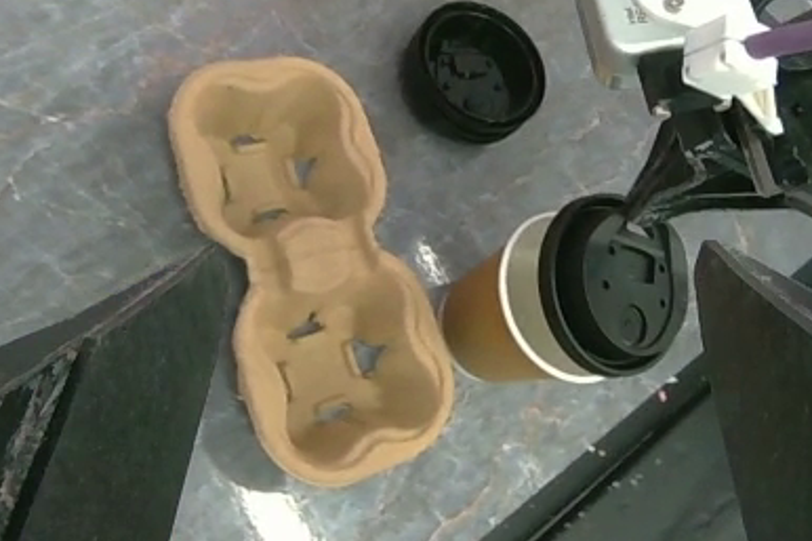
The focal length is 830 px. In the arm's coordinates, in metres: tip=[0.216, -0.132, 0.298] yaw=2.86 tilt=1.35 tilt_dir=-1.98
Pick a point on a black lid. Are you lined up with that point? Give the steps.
Black lid: at (611, 274)
Where the gripper would land if it went straight down: (146, 437)
Error right in the image ≈ 0.173 m
Error up in the image ≈ 0.069 m
Image right, in the arm's axes = (cos(yaw), sin(yaw)) = (cos(2.86), sin(2.86)) = (-0.961, 0.278)
Image up, in the arm's axes = (-sin(yaw), cos(yaw)) = (-0.278, -0.961)
Move = error right × image right + error up × image up = 0.173 × (-0.961, 0.278) + 0.069 × (-0.278, -0.961) = (-0.185, -0.018) m
Target = tip + move = (0.216, -0.132) + (-0.185, -0.018) = (0.031, -0.150) m
Length of the move = √((-0.185)² + (-0.018)²) = 0.186 m
Lined up (within 0.02 m)? 0.186 ≥ 0.02, so no
